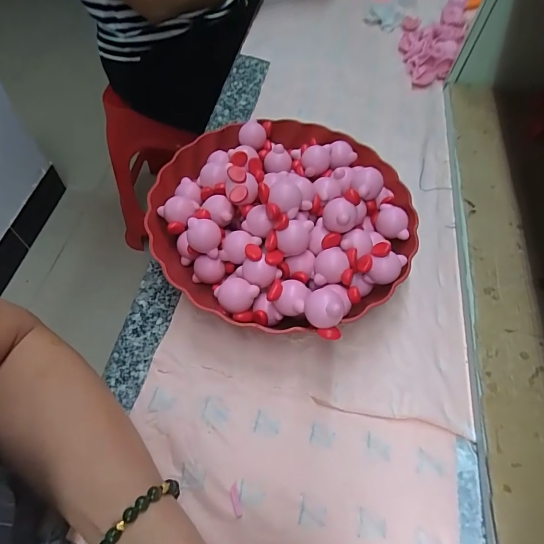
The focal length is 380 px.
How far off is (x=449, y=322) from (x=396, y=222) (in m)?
0.10

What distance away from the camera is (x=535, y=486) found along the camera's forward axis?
27.2 centimetres

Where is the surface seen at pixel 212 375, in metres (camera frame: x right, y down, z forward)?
(-0.049, 0.086, 0.316)

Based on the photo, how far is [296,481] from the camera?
280mm

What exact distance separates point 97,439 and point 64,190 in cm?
141.0

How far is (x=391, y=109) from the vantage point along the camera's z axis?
0.52 m

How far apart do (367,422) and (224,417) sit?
0.12 meters

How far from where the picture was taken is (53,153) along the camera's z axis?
4.291 feet

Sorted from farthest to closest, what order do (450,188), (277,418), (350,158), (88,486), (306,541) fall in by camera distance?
1. (450,188)
2. (350,158)
3. (277,418)
4. (306,541)
5. (88,486)

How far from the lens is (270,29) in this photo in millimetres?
622

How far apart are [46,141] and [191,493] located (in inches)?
53.69

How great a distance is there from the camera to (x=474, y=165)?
45.4 centimetres

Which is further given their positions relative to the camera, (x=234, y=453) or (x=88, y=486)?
(x=234, y=453)

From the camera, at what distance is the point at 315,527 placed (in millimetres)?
267

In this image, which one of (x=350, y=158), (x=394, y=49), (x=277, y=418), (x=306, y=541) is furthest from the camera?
(x=394, y=49)

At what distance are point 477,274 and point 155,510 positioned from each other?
1.105ft

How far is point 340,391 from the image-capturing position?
316 mm

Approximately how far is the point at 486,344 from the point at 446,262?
0.304ft

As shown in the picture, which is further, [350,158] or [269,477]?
[350,158]

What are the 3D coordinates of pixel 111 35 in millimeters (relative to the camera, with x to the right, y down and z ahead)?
(-309, -455, 732)

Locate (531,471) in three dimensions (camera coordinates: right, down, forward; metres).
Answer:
(0.190, 0.145, 0.277)

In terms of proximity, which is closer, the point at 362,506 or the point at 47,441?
the point at 47,441

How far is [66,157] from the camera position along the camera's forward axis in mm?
1292
